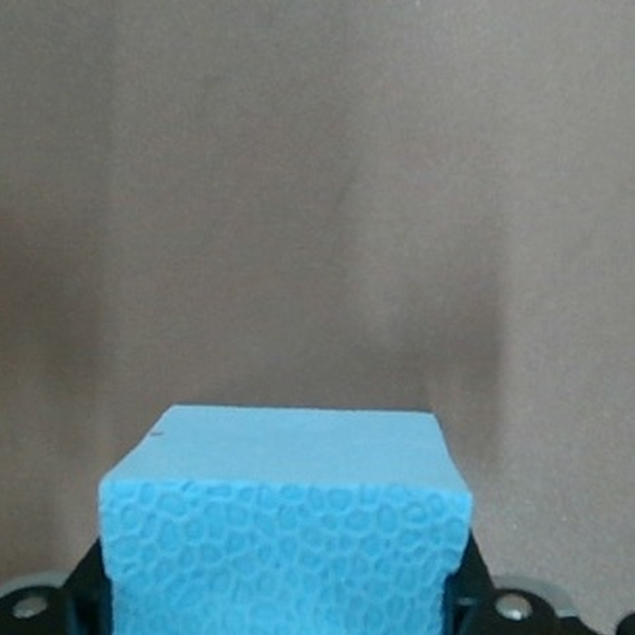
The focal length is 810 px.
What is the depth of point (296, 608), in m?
0.118
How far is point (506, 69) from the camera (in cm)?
18.0
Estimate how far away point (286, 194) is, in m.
0.180
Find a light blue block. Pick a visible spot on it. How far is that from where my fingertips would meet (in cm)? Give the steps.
Where the fingertips would meet: pixel (293, 570), depth ≈ 16.4 cm
Light blue block: pixel (284, 546), depth ≈ 11.8 cm
Ahead = object depth − fingertip depth = 11.8 − 16.4 = -4.6 cm
Right of the fingertips ≈ 0.2 cm
Down from the fingertips ≈ -2.1 cm
Straight-line distance = √(ahead² + right² + down²) = √((-4.6)² + 0.2² + (-2.1)²) = 5.1 cm
